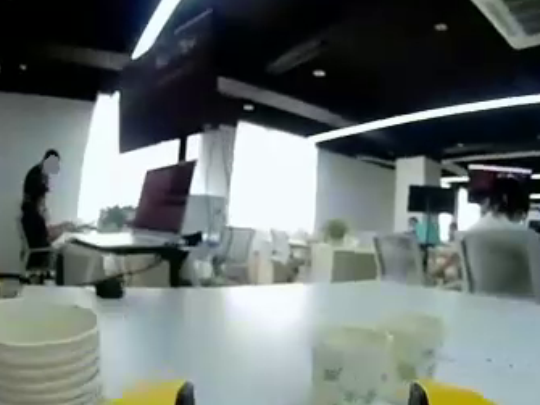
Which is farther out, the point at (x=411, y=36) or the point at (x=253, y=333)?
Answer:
The point at (x=411, y=36).
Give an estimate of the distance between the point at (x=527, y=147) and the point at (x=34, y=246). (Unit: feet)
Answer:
About 22.1 feet.
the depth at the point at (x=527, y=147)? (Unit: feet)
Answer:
About 13.9 feet.
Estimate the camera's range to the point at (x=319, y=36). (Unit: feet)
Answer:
About 10.4 feet.
